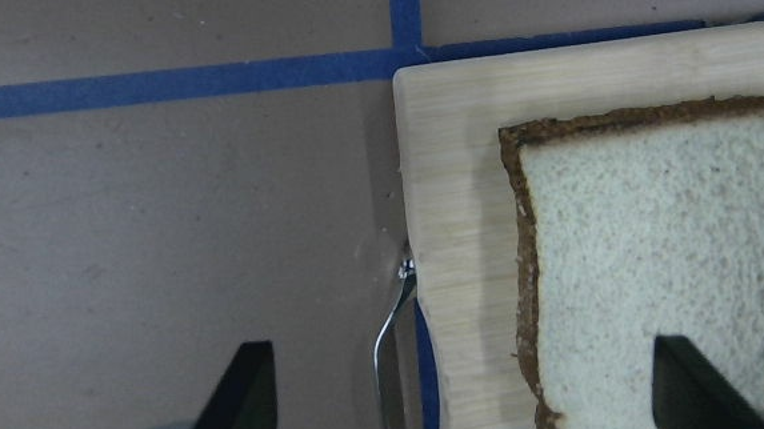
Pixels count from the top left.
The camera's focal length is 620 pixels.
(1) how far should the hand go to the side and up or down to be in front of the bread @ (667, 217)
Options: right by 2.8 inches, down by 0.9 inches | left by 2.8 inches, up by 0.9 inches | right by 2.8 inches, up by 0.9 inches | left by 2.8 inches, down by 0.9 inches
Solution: right by 2.8 inches, up by 0.9 inches
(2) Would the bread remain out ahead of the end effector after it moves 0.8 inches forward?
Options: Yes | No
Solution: Yes
